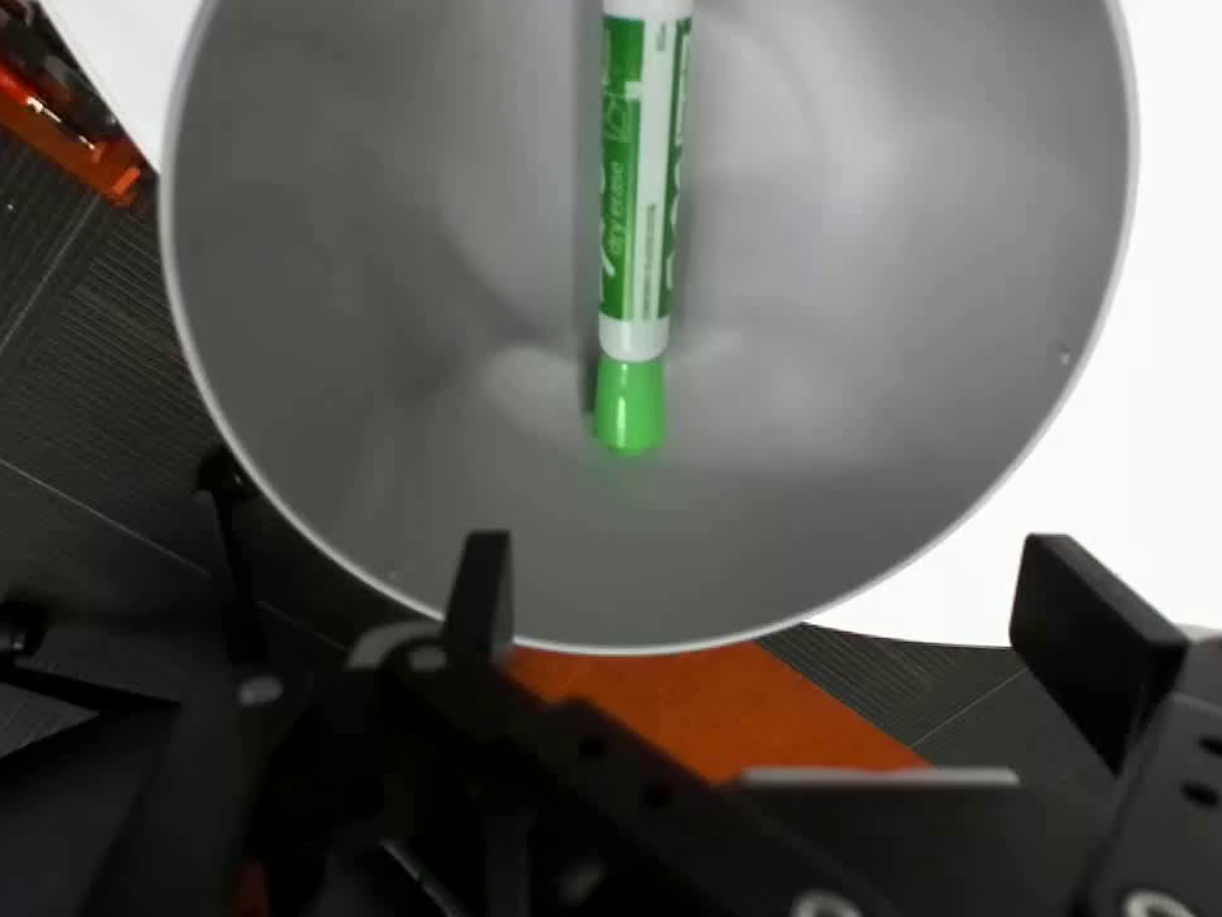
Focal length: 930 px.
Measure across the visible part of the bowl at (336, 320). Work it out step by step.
Actual size: about 17.0 cm
Opposite edges: (177, 327), (1099, 327)
Apparent size = 1099 - 177 = 922 px
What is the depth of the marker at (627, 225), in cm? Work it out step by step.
Actual size: about 1.7 cm
Opposite edges: (599, 225), (674, 227)
Apparent size = sqrt((674 - 599)^2 + (227 - 225)^2) = 75 px
Depth = focal length * actual size / apparent size = 930 * 1.7 / 75 = 21.1 cm
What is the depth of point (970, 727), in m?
1.394
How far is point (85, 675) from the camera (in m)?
1.309
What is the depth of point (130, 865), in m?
0.082
